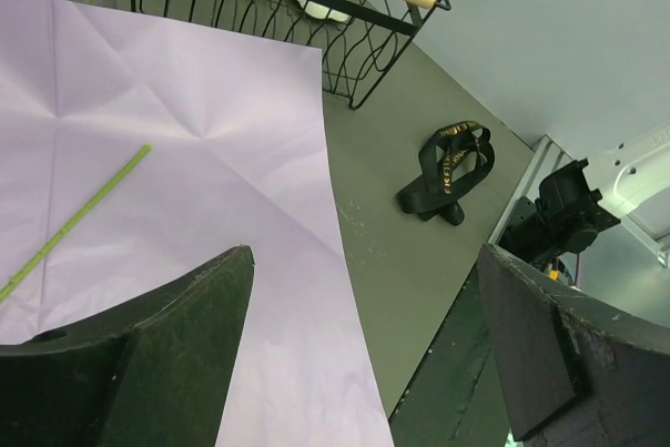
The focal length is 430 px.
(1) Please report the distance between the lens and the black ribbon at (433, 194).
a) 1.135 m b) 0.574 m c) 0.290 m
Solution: b)
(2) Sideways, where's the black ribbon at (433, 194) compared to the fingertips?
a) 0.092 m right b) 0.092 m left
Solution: a)
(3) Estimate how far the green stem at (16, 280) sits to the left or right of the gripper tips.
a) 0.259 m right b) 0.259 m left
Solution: b)
